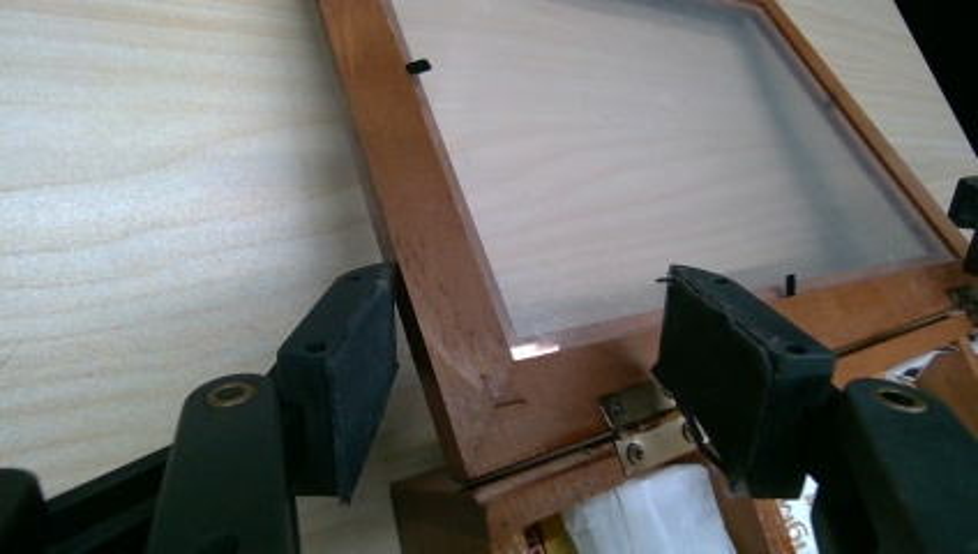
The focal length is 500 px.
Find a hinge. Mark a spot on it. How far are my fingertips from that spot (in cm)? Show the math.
Where the fingertips would meet: at (531, 310), depth ≈ 11.4 cm
Hinge: at (642, 418), depth ≈ 10.2 cm
Ahead = object depth − fingertip depth = 10.2 − 11.4 = -1.2 cm
Right of the fingertips ≈ 2.2 cm
Down from the fingertips ≈ 2.1 cm
Straight-line distance = √(ahead² + right² + down²) = √((-1.2)² + 2.2² + 2.1²) = 3.3 cm
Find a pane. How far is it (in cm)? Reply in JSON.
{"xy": [653, 148], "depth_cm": 21.4}
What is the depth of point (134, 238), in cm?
11.5
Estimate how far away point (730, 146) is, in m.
0.24
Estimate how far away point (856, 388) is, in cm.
6.4
